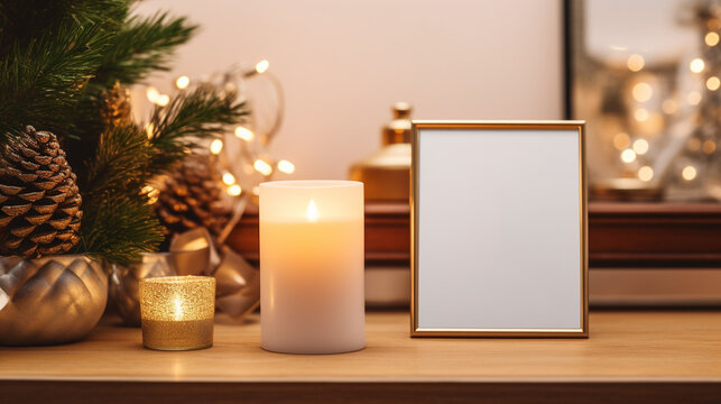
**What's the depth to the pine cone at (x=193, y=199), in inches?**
approximately 45 inches

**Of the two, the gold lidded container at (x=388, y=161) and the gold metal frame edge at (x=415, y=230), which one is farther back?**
the gold lidded container

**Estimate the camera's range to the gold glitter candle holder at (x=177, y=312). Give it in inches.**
approximately 38 inches

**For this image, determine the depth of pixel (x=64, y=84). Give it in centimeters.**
approximately 97 centimeters

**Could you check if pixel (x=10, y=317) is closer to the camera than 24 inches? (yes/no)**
no

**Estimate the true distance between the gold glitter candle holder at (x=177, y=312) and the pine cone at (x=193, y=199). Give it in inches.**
approximately 8 inches

